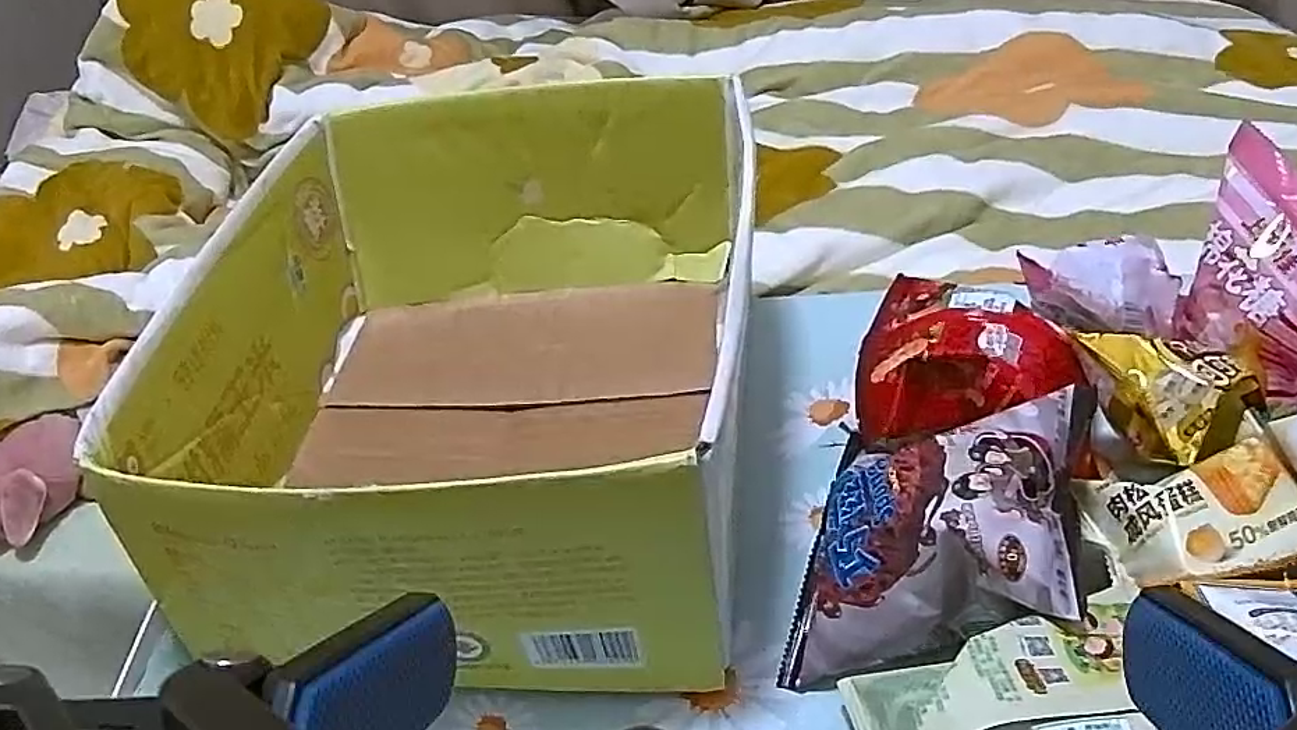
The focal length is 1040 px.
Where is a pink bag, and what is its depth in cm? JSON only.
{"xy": [1268, 261], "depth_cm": 44.6}
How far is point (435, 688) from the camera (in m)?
0.13
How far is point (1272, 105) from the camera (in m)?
1.13
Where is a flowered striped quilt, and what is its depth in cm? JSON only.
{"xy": [1019, 121], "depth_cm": 112.4}
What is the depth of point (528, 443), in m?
0.50
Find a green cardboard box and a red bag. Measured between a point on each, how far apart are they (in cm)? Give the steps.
Green cardboard box: pixel (420, 552), depth ≈ 32.4 cm
Red bag: pixel (948, 355), depth ≈ 43.4 cm
Gap in the image plane ≈ 20.0 cm
Depth gap = 43.4 − 32.4 = 11.0 cm
Total distance = √(gap in the image plane² + depth gap²) = √(20.0² + 11.0²) = 22.8 cm
